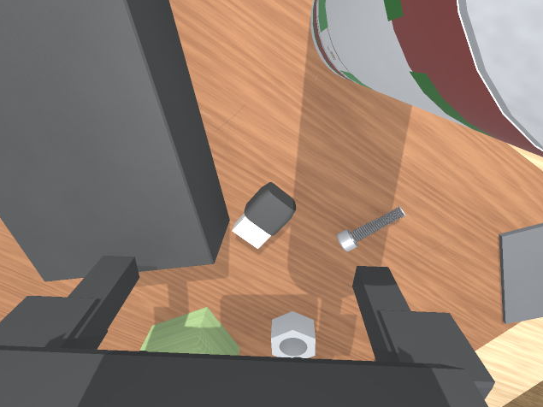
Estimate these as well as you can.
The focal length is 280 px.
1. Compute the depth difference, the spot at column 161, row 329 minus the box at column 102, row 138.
The spot at column 161, row 329 is 107mm farther back.
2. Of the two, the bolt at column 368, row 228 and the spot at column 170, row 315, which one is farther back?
The spot at column 170, row 315.
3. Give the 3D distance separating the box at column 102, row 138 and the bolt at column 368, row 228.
Roughly 144mm.
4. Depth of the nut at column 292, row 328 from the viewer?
It's 202mm away.
